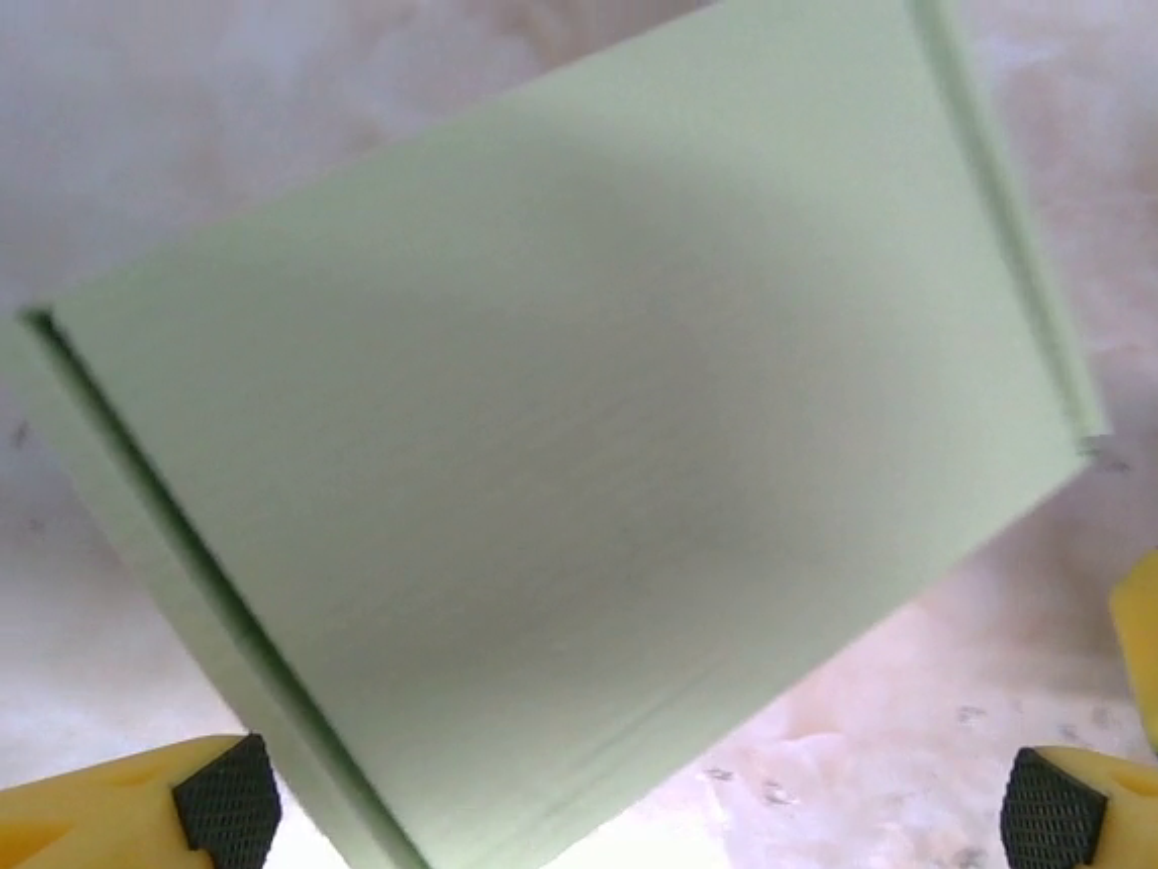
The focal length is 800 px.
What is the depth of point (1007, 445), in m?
0.144
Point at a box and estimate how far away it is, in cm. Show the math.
Pixel: (510, 449)
Edge pixels: (435, 130), (791, 684)
Apparent size = √((791 - 435)² + (684 - 130)²) = 659 px
Physical size ≈ 9.9 cm
Depth = focal length · physical size / apparent size = 800 · 9.9 / 659 = 12.0 cm
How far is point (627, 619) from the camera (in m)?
0.119
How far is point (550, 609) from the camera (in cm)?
11.5
